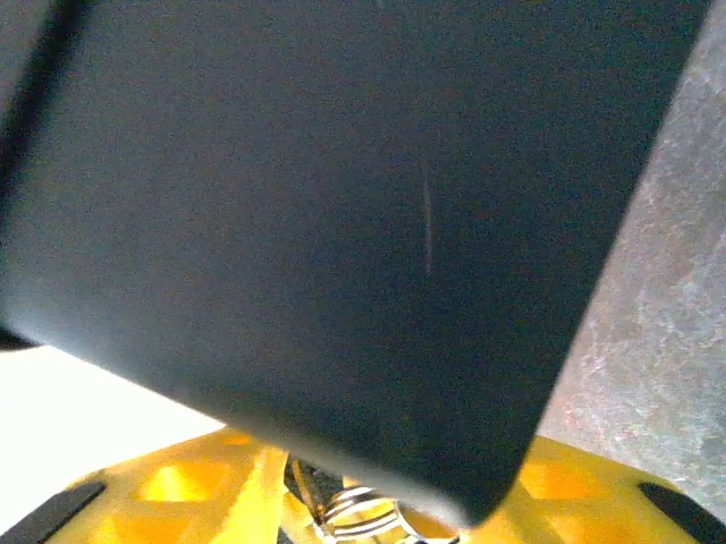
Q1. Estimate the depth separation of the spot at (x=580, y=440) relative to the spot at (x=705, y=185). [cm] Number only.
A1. 16.3

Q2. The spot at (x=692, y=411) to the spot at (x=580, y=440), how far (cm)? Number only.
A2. 14.0

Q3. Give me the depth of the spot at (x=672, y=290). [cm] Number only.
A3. 13.4

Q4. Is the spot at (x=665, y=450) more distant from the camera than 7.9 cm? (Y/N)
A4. Y.

